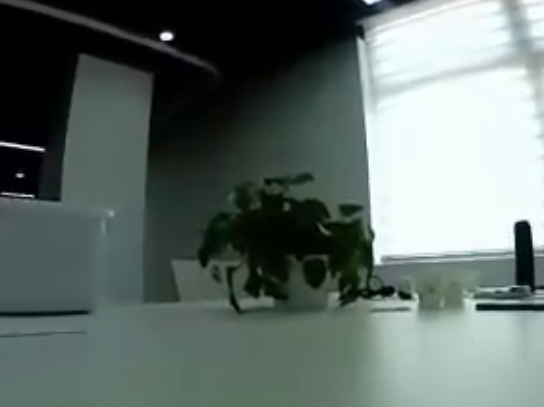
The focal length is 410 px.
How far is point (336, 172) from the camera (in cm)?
274.0
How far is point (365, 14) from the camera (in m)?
2.636
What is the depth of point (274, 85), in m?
3.174
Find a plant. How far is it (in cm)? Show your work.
Pixel: (274, 226)
Endpoints: (201, 245), (370, 236)
Span in the image = √((370 - 201)² + (245 - 236)²) = 169 px
True span ≈ 39.2 cm
Depth = focal length × true span / span in the image = 410 × 39.2 / 169 = 95.1 cm
